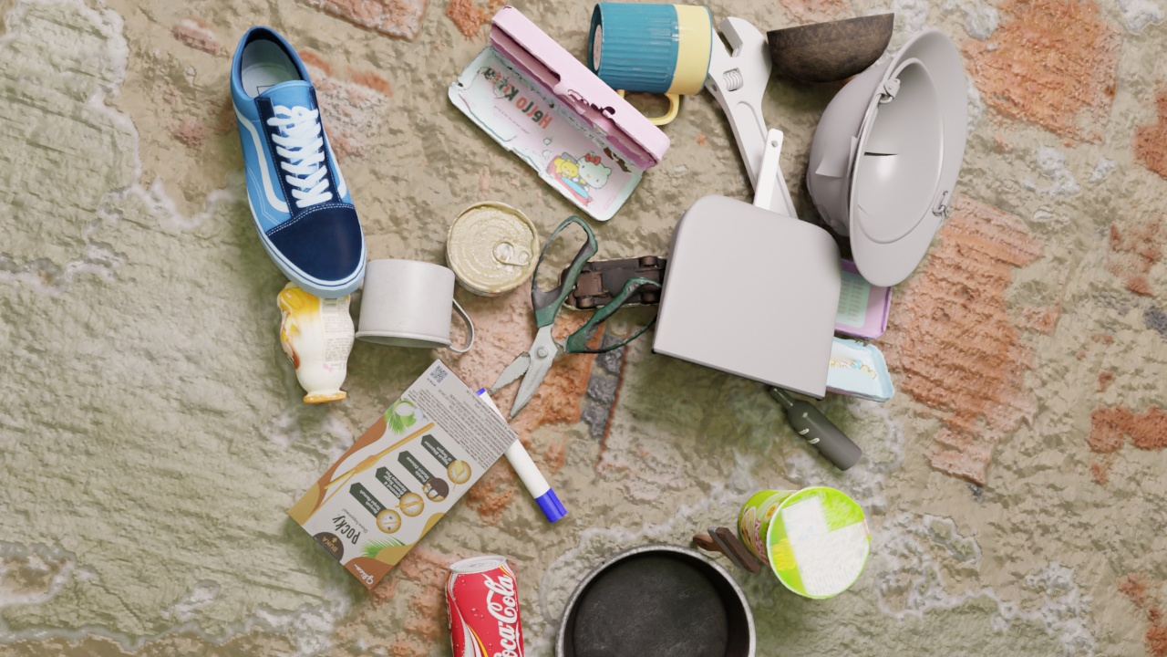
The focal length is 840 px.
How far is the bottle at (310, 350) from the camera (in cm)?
74.0
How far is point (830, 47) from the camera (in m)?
0.81
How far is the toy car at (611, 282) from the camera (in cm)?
81.3
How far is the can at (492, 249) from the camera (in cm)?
78.6
